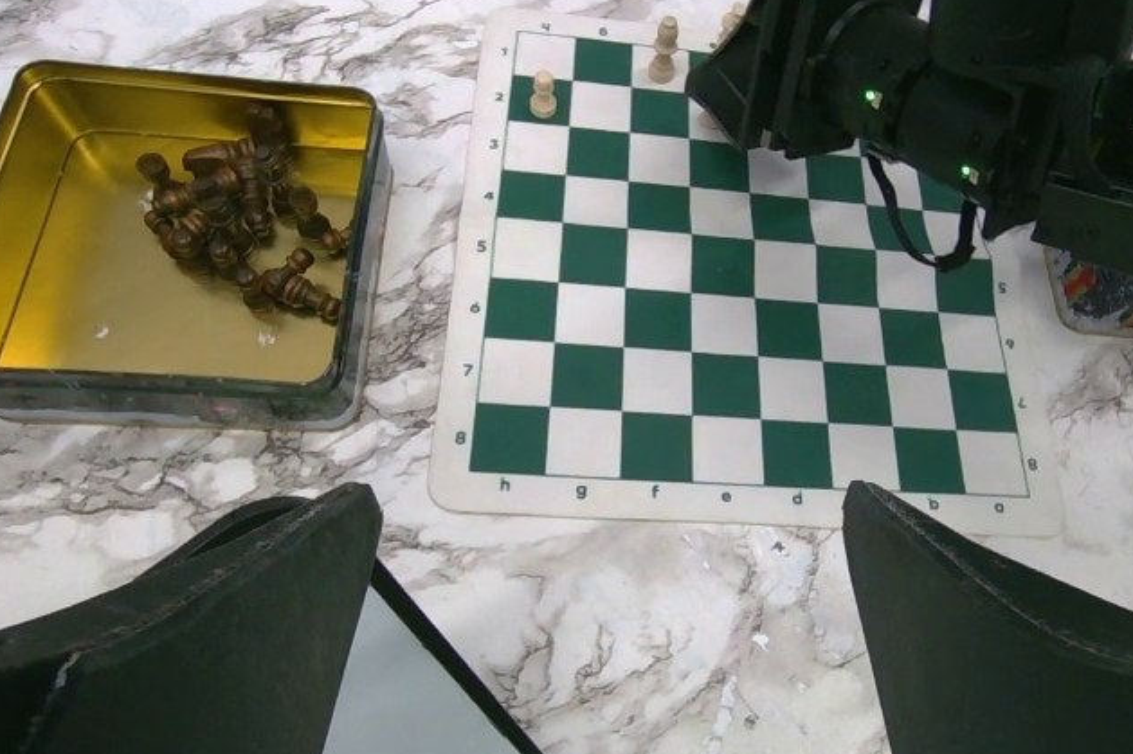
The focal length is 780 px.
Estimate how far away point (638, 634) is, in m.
0.36
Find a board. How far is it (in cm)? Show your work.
Position in the image: (716, 360)
Edge pixels: (456, 259), (1009, 286)
Size in pixels = sqrt((1009 - 456)^2 + (286 - 259)^2) = 554 px
True size ≈ 32.7 cm
Distance from the camera = focal length * true size / size in pixels = 780 * 32.7 / 554 = 46.0 cm
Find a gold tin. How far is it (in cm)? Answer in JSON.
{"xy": [69, 328], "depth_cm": 37.9}
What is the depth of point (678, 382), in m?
0.42
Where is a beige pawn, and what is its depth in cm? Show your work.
Position in the image: (663, 67)
Edge pixels: (660, 84), (666, 17)
Size in pixels = sqrt((666 - 660)^2 + (84 - 17)^2) = 67 px
True size ≈ 4.1 cm
Distance from the camera = focal length * true size / size in pixels = 780 * 4.1 / 67 = 47.7 cm
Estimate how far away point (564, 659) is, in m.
0.36
